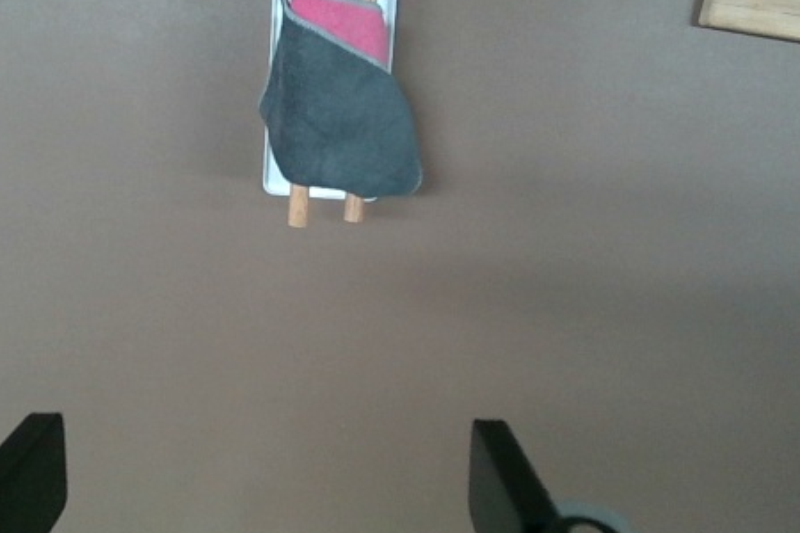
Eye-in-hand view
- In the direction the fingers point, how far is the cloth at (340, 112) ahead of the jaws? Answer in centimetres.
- 33.6 cm
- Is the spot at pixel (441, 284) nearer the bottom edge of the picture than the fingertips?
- no
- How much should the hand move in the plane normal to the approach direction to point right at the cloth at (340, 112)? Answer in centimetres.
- right: 2.9 cm and up: 9.4 cm
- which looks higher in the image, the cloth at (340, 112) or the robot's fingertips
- the cloth at (340, 112)
